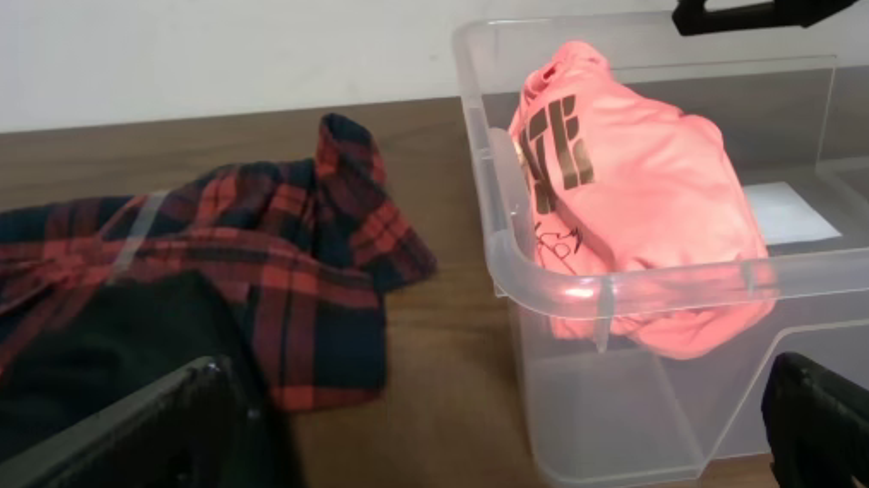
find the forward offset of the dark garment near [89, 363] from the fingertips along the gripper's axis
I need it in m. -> 0.110 m forward.
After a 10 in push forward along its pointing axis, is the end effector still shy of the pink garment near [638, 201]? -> no
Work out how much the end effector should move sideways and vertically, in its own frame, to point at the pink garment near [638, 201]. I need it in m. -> The gripper should go 0.061 m to the right and 0.032 m down.
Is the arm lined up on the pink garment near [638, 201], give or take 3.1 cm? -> no
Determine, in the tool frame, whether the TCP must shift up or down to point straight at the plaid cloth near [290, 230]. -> For pointing at the plaid cloth near [290, 230], the required vertical shift in the gripper frame is down.
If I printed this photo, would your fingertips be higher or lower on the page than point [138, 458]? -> The fingertips are higher in the photo.
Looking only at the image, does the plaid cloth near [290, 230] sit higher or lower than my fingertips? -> In the image, the plaid cloth near [290, 230] appears higher than the fingertips.
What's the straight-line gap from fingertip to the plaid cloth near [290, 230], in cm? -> Approximately 26.7 cm.
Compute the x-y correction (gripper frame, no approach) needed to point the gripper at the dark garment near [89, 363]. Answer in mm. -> In the gripper's own frame, pointing the fingers straight at the dark garment near [89, 363] calls for a shift of 172 mm to the left and 102 mm down.
